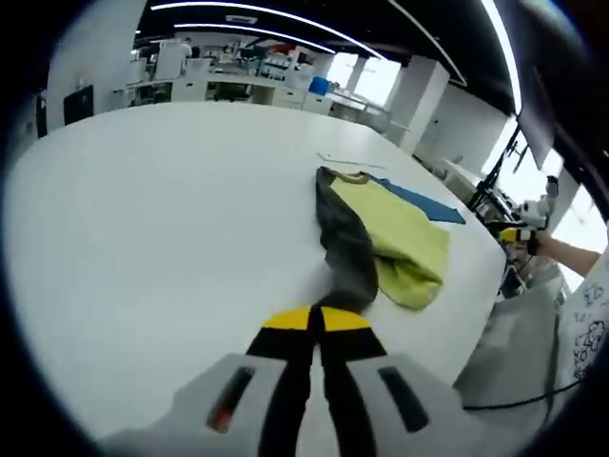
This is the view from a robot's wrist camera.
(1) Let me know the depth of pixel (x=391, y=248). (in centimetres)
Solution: ~30 cm
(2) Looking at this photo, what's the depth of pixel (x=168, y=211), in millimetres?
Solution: ~248 mm
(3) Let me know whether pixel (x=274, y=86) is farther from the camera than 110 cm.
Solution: yes
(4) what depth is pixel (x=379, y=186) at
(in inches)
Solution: ~20 in
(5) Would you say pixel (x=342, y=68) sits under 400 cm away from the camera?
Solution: no
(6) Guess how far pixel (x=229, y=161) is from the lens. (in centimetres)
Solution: ~40 cm
